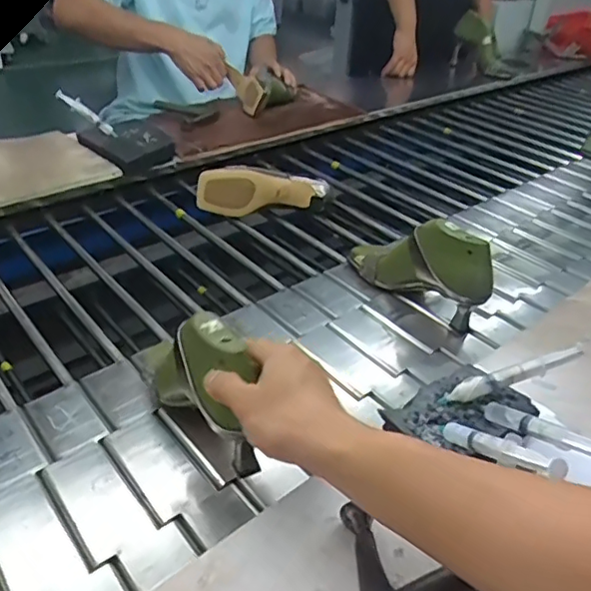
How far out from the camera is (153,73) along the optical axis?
1.493 metres

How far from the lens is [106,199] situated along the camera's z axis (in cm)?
103.9

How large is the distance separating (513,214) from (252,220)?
19.93 inches

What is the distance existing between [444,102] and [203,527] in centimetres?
146.5

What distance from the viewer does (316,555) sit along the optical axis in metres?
0.448

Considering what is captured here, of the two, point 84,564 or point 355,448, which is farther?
point 84,564

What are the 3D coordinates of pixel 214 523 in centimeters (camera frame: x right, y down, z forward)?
(-7.4, 20.7, 52.7)

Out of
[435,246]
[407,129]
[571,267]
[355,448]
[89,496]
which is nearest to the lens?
[355,448]

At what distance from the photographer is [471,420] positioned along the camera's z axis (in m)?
0.527

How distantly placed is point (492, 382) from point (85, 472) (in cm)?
39.8

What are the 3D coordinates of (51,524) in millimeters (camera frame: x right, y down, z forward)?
(-219, 206, 520)

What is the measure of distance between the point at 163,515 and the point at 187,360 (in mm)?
143

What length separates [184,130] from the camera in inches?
47.62

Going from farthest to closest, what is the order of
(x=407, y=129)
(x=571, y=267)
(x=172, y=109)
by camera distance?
(x=407, y=129), (x=172, y=109), (x=571, y=267)

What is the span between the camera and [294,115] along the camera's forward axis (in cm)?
137.9

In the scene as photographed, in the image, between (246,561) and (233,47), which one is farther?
(233,47)

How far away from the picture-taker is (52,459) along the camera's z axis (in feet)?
1.879

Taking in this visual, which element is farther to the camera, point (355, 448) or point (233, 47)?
point (233, 47)

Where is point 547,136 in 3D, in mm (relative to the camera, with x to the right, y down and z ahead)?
(667, -421, 1533)

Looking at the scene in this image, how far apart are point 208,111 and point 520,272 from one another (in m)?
0.797

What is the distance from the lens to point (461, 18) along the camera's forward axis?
1742mm

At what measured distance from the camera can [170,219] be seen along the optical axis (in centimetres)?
109.0

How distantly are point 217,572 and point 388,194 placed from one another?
849 mm
